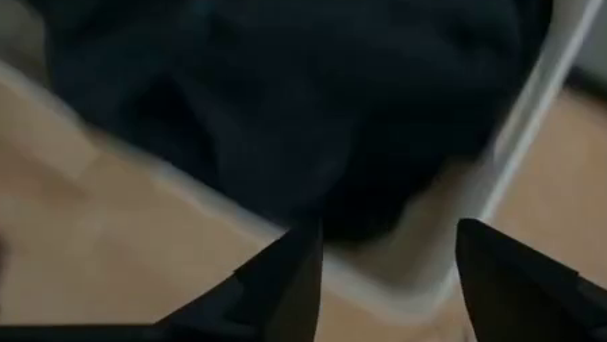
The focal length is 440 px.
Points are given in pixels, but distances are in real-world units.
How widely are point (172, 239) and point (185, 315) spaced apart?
1.326 ft

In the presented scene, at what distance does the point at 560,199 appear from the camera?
15.87 inches

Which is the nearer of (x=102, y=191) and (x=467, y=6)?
(x=467, y=6)

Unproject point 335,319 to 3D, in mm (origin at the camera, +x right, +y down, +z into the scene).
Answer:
(31, 138, 408)

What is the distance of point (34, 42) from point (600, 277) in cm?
50.4

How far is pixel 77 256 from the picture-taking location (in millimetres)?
458

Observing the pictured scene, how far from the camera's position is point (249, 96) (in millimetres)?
248

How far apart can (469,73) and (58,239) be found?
42.7cm

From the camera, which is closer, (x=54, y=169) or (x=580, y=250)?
(x=580, y=250)

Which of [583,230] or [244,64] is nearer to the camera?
[244,64]

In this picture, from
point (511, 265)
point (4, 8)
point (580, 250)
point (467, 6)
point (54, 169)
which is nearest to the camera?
point (511, 265)

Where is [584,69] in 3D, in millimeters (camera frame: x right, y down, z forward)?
(292, -105, 425)

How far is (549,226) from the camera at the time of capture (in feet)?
1.308

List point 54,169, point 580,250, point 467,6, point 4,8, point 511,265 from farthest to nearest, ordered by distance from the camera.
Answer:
point 54,169, point 580,250, point 4,8, point 467,6, point 511,265

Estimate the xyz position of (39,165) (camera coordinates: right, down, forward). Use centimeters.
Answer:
(-27.8, -0.6, 49.0)

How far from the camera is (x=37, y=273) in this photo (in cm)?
45.9

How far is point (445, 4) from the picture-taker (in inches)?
9.04

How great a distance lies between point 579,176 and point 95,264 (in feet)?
1.592

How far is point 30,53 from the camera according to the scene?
0.322 metres

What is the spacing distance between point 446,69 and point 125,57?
0.588 feet

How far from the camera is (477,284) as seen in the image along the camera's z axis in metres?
0.089

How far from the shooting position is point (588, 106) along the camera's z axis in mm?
421

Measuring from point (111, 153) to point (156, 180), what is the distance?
60mm
